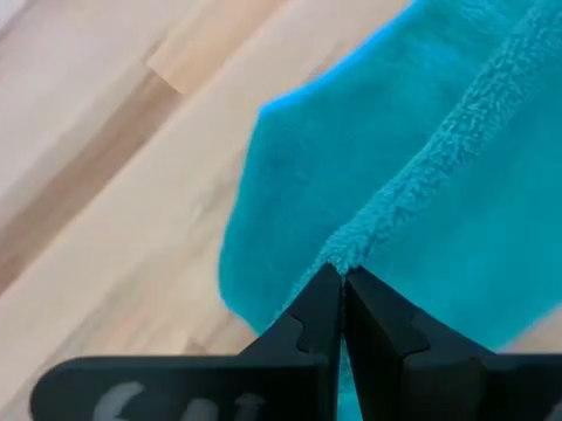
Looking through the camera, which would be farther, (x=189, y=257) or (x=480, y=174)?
(x=189, y=257)

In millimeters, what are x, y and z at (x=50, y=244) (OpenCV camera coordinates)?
(-121, 18, 206)

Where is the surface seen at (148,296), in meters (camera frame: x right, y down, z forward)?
(-0.065, 0.043, 0.190)

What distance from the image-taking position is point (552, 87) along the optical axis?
0.164 meters

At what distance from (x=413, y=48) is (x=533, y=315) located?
0.137m

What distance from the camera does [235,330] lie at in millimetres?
179

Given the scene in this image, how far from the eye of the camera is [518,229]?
15.9cm

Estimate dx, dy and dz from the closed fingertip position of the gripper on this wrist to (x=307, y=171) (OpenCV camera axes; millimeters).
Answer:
(-4, -39, 76)

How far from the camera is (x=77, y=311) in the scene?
0.640 ft

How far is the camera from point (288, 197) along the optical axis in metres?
0.183

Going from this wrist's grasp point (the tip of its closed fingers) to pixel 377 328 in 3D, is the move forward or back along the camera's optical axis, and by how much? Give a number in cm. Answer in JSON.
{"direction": "back", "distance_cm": 4.0}

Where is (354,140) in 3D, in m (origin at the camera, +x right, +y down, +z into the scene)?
(0.036, -0.034, 0.184)

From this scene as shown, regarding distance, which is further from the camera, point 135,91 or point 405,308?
point 135,91

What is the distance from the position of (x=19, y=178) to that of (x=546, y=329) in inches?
10.89

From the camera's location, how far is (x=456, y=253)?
0.160 metres

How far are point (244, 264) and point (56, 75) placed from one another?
0.162 metres

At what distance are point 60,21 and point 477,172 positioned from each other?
25.3 cm

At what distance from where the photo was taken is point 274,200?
0.605 ft

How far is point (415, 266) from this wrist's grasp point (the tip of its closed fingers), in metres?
0.066

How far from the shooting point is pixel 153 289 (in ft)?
0.625

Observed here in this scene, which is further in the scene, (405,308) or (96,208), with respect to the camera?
(96,208)

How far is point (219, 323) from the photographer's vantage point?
181 mm

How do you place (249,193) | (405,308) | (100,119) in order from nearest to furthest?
(405,308) < (249,193) < (100,119)

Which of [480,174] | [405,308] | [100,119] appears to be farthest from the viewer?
[100,119]

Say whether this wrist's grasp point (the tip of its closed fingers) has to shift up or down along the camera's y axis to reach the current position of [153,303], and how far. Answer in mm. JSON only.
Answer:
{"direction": "down", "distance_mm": 25}

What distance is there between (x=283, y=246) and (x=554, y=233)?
0.120m

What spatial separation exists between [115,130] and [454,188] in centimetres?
17.9
